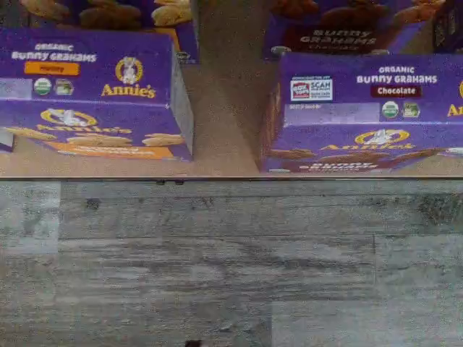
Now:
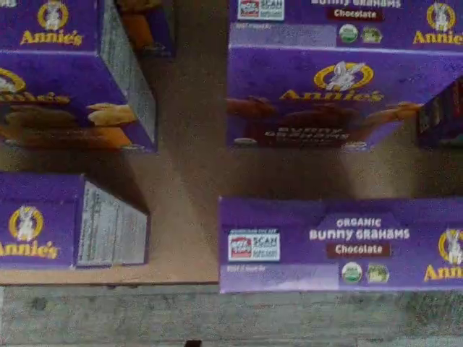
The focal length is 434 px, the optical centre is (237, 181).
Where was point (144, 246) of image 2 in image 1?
[192, 142]
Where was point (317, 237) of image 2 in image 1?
[362, 80]
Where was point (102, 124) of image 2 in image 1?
[160, 22]
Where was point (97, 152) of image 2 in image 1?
hidden
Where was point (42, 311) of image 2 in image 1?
[95, 211]
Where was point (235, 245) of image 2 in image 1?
[295, 87]
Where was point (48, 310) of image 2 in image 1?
[101, 210]
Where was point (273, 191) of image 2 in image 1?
hidden
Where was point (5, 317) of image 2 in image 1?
[62, 216]
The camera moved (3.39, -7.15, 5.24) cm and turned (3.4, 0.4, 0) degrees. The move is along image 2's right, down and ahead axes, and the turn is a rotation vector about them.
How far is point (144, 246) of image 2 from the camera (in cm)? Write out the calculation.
In image 1: (192, 142)
Lens distortion: small
Without the rotation = (192, 142) rotated by (-3.4, -0.4, 0) degrees = (189, 168)
Disparity in y = 168 - 246 = -78 px
Pixels from centre = 168 - 181 = -13 px
Depth = (focal length * move down - pixels from centre * move ahead) / disparity = (434 * (-7.15) - (-13) * 5.24) / (-78) = (-3103.1 - (-68.12)) / (-78) = -3034.98 / (-78) = 38.9 cm
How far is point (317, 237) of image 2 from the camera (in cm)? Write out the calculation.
In image 1: (362, 80)
Lens distortion: small
Without the rotation = (362, 80) rotated by (-3.4, -0.4, 0) degrees = (357, 107)
Disparity in y = 107 - 237 = -130 px
Pixels from centre = 107 - 181 = -74 px
Depth = (focal length * move down - pixels from centre * move ahead) / disparity = (434 * (-7.15) - (-74) * 5.24) / (-130) = (-3103.1 - (-387.76)) / (-130) = -2715.34 / (-130) = 20.9 cm
